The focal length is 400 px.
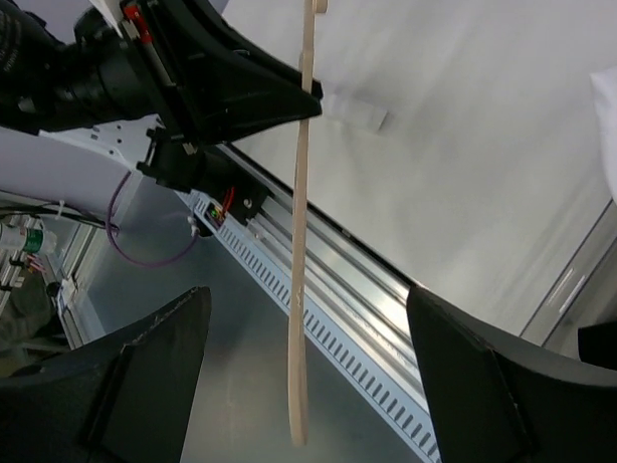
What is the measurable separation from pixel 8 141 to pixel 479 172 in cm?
78.7

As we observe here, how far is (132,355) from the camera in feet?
0.270

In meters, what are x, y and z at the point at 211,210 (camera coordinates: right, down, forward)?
(-0.167, -0.036, 0.680)

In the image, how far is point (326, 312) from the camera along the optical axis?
49.8 cm

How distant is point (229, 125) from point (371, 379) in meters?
0.318

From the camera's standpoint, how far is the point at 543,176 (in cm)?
37.5

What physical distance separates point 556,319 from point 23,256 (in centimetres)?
135.4

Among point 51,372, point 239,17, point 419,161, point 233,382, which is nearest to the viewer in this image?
point 51,372

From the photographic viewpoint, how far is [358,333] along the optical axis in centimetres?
46.5

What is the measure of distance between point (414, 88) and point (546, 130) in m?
0.162

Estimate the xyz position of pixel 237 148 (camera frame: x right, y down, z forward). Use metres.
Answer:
(-0.120, -0.142, 0.672)

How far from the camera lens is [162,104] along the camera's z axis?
0.253 m

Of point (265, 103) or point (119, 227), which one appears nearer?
point (265, 103)

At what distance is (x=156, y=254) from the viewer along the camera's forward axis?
2.496 ft

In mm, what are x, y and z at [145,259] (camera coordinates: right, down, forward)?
(-323, 56, 780)

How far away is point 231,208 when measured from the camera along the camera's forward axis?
0.631 meters

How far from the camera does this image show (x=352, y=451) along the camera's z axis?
439 millimetres

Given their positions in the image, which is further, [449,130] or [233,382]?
[233,382]

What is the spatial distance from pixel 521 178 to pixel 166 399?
39.1 cm

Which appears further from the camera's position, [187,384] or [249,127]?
[249,127]

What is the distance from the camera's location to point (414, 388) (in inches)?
16.20

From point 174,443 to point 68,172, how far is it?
0.845 metres

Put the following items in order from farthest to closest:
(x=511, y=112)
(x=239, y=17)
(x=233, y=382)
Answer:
(x=239, y=17), (x=233, y=382), (x=511, y=112)
